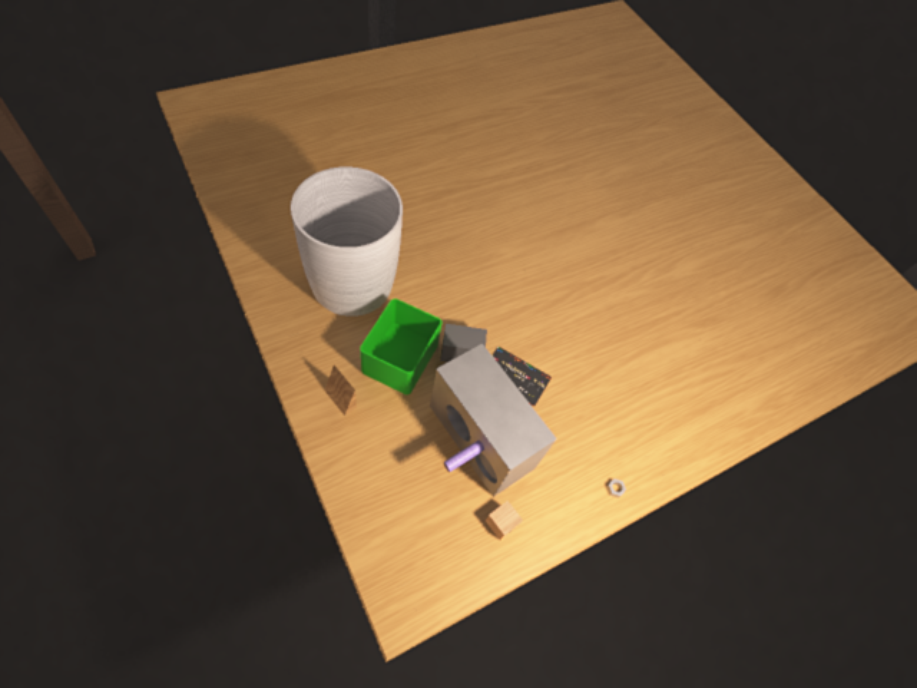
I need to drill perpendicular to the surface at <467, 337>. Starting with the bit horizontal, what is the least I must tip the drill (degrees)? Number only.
90
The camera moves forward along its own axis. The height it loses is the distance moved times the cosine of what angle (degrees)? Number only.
31
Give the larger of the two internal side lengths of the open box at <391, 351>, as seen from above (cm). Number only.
8.7
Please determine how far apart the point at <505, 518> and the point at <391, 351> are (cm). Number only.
26.6
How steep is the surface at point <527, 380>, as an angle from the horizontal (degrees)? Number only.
0
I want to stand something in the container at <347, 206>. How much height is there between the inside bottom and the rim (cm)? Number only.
15.4
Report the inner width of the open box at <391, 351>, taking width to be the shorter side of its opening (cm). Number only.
7.0
